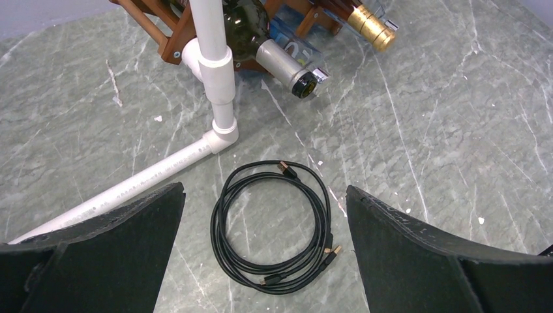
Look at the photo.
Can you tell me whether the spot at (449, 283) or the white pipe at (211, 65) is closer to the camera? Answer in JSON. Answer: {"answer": "spot at (449, 283)"}
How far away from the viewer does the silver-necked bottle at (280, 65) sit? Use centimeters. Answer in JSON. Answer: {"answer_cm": 29.2}
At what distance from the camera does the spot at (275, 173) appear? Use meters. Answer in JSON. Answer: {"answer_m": 0.399}
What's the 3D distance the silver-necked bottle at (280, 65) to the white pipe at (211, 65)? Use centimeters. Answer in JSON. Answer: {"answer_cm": 7.1}
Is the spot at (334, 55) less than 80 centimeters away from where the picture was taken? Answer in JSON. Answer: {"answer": true}
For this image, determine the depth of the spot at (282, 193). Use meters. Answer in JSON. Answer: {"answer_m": 0.402}
